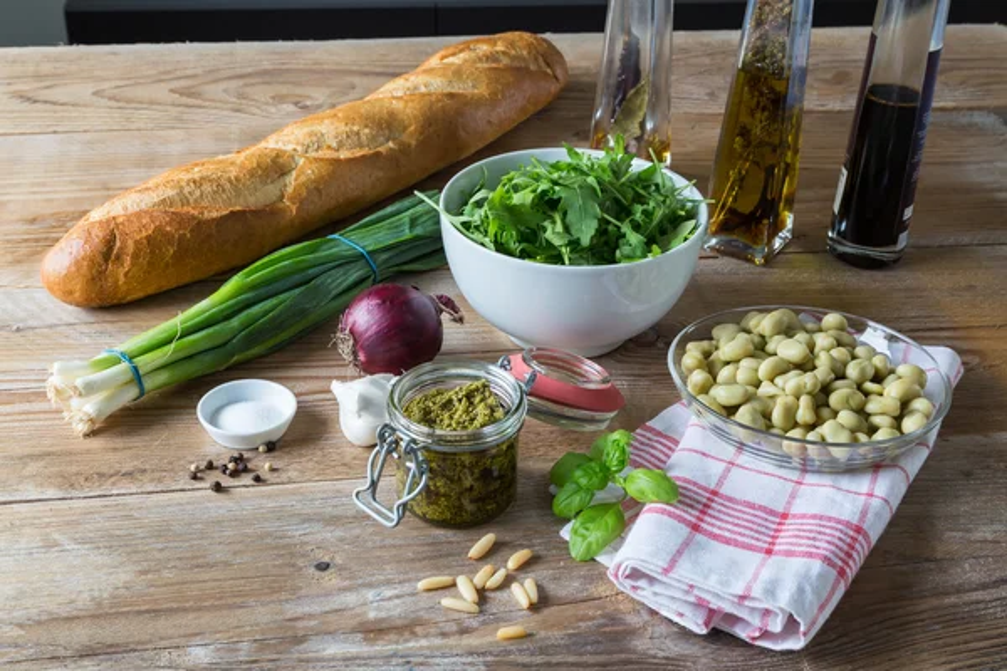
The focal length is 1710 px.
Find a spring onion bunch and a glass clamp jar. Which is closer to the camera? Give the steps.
Spring onion bunch: pixel (250, 312), depth ≈ 122.9 cm
Glass clamp jar: pixel (484, 452), depth ≈ 105.2 cm
Comparison: 105.2 < 122.9
Closer to the camera: glass clamp jar
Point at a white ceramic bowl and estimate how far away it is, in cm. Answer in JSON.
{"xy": [564, 287], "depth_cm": 116.7}
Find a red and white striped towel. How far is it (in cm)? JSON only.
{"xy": [754, 532], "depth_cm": 104.2}
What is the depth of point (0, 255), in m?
1.352
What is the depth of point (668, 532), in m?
1.035
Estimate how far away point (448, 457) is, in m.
1.051
